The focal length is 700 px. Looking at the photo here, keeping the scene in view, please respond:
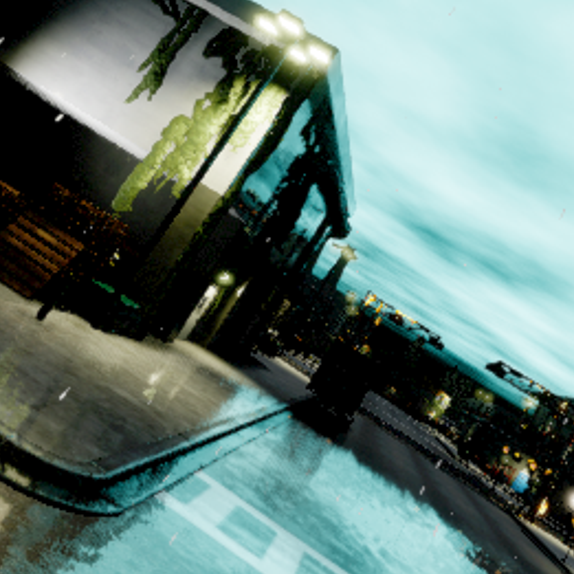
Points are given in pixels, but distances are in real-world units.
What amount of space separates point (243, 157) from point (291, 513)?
10.7 m

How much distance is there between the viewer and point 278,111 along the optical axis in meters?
21.4

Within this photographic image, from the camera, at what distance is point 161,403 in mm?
15839

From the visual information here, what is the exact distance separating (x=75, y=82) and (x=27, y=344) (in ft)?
39.8

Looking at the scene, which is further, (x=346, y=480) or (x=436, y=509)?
(x=436, y=509)

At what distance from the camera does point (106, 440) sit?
11.2m

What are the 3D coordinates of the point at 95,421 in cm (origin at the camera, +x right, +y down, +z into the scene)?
(-294, 198, 1176)

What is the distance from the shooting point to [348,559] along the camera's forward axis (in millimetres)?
14268

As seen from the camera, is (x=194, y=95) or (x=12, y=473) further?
(x=194, y=95)

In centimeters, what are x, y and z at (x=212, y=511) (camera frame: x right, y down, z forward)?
(-113, 346, 1205)

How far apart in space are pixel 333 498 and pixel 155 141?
11.8 meters

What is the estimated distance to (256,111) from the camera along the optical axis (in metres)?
21.3

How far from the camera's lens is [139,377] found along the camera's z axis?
56.0ft

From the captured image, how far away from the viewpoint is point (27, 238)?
19.1m

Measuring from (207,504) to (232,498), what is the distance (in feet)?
4.15

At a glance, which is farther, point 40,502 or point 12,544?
point 40,502

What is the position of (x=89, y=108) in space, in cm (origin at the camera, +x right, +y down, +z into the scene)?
(-631, -588, 2270)

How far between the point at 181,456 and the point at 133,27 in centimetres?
1519

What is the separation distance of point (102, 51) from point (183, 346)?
11.1 m

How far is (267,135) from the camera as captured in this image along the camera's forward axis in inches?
843

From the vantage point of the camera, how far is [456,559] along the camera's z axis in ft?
70.1

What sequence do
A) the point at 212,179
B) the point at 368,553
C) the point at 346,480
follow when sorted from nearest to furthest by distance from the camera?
1. the point at 368,553
2. the point at 212,179
3. the point at 346,480

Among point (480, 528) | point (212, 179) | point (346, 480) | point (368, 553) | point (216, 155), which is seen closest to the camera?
point (368, 553)
